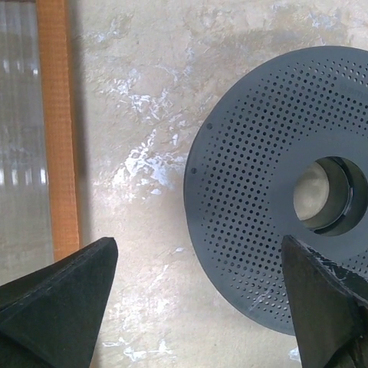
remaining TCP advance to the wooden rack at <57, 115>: 117 mm
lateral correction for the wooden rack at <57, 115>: Left
